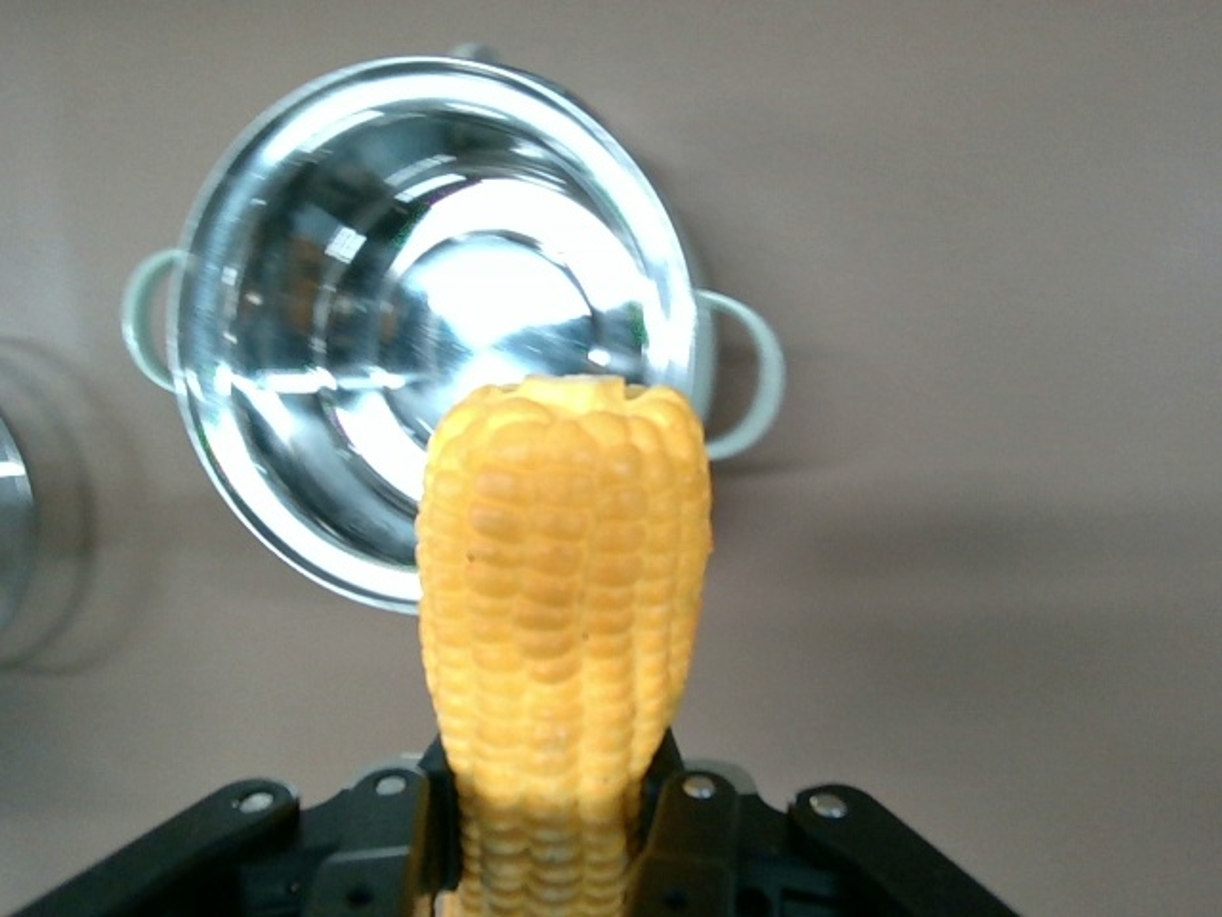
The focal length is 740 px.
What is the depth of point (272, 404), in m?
0.371
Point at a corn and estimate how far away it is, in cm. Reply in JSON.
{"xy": [562, 526], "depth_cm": 9.9}
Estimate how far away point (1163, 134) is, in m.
0.384
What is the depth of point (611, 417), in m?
0.104
